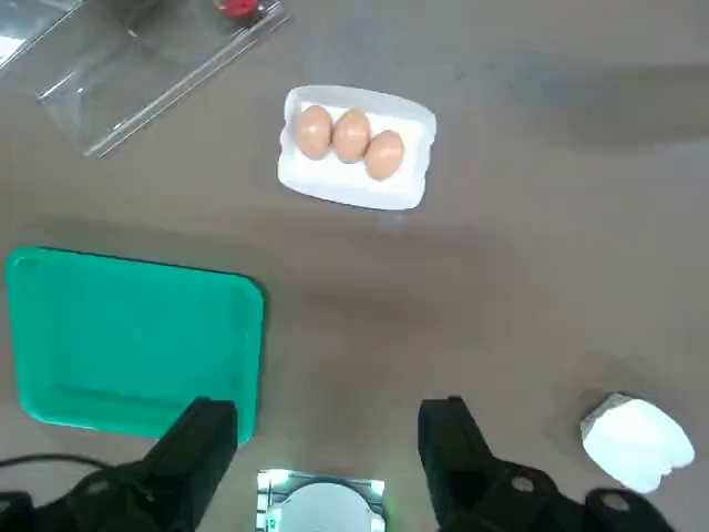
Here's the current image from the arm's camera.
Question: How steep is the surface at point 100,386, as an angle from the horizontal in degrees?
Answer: 2 degrees

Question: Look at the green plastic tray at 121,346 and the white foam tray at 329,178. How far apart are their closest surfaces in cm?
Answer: 13 centimeters

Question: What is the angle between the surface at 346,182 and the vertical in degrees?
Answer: 85 degrees

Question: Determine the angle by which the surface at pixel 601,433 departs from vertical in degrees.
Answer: 69 degrees

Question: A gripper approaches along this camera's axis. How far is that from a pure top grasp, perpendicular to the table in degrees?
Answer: 17 degrees

